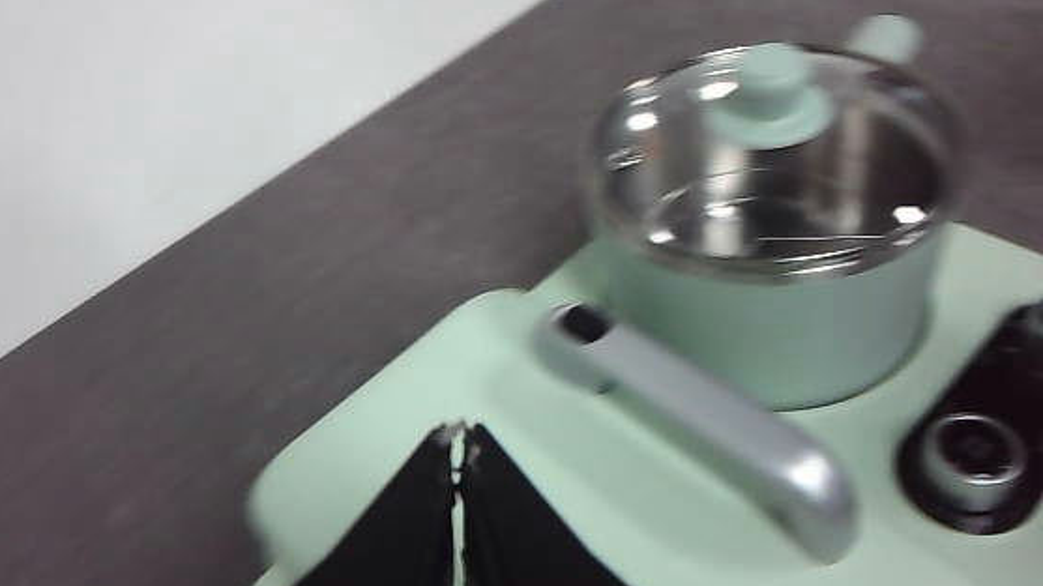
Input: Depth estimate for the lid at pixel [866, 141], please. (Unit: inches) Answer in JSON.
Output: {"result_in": 16.4}
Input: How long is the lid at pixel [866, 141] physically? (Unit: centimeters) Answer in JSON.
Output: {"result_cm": 15.8}
